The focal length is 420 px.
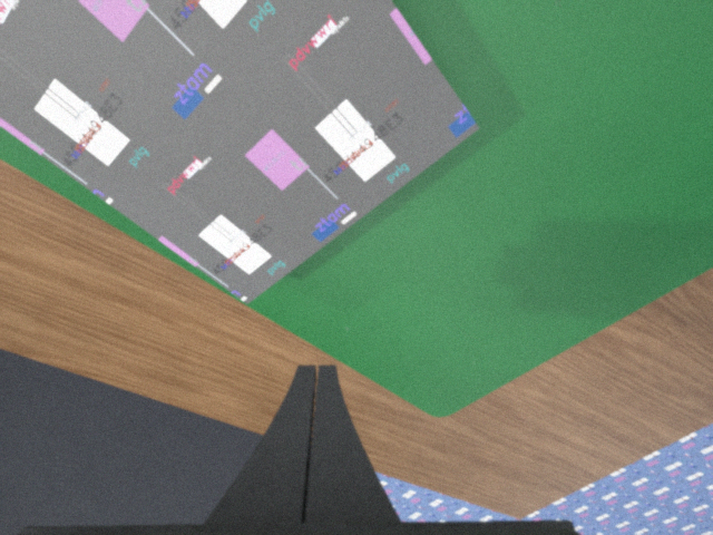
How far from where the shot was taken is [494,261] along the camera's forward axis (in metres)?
0.214

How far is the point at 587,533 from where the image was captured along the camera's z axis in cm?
205.6

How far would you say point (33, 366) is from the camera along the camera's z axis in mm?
519

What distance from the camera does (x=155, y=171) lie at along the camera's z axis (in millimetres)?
155

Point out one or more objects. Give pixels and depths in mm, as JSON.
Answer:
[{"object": "book", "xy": [228, 117], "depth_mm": 143}]

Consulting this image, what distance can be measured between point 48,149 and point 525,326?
241 mm

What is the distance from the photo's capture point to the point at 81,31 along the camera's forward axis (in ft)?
0.419

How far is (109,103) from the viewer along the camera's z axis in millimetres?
140

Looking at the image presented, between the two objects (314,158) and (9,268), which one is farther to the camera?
(9,268)

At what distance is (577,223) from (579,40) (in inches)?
3.22

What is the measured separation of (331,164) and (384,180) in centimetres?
2.1

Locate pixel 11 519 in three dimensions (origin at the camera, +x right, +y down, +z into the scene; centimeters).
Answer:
(-34.2, 25.1, 41.3)

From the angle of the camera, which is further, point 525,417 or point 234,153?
point 525,417

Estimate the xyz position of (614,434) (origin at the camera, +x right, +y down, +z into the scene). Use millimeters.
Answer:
(195, 126, 315)

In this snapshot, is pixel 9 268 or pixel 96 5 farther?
pixel 9 268

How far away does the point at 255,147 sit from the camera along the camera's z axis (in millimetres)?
150

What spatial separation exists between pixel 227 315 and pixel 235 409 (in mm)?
90

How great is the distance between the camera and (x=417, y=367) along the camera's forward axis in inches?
10.34
